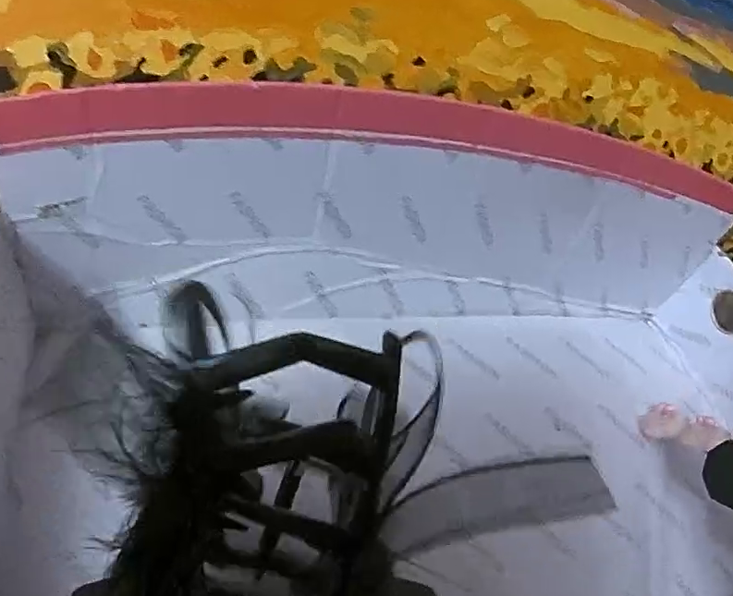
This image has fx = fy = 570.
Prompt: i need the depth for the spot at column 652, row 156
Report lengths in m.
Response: 0.178

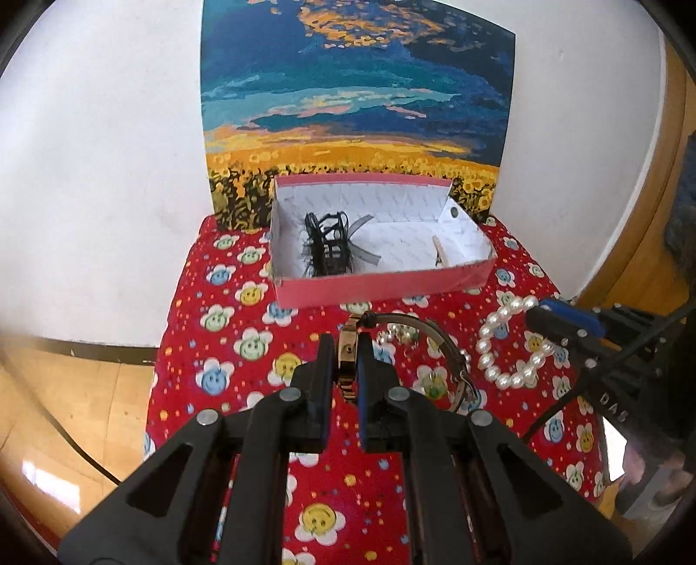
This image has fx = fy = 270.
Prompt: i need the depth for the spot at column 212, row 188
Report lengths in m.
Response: 0.349

